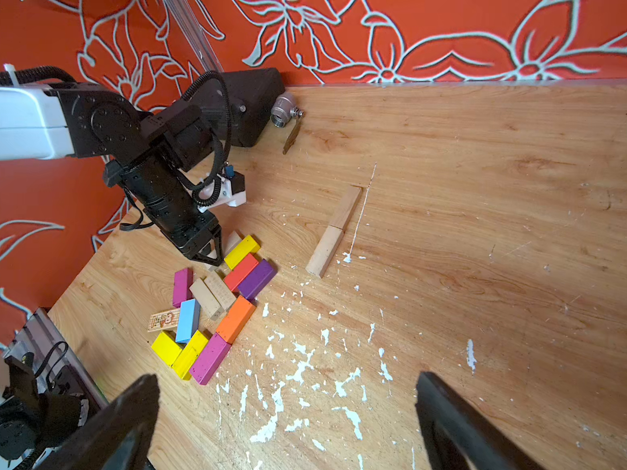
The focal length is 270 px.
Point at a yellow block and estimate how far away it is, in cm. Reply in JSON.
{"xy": [249, 246], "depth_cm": 45.7}
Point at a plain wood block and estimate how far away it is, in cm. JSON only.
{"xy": [321, 258], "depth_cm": 39.8}
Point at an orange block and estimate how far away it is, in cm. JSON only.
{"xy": [241, 309], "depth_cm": 40.1}
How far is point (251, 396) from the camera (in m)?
0.349
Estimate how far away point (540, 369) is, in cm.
26.4
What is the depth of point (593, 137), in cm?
35.3
